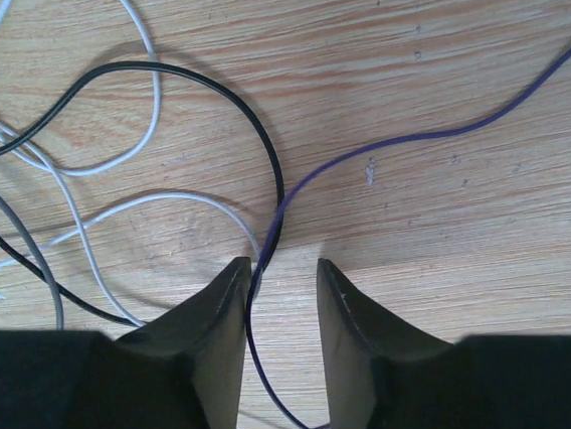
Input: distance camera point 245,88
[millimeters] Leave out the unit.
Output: 131
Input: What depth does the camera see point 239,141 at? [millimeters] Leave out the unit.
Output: 138
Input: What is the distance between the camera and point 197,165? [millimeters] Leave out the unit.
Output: 143
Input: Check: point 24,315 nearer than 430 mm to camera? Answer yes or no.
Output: Yes
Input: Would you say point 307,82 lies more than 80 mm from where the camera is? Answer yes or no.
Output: Yes
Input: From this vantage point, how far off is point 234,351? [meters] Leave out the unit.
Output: 0.098
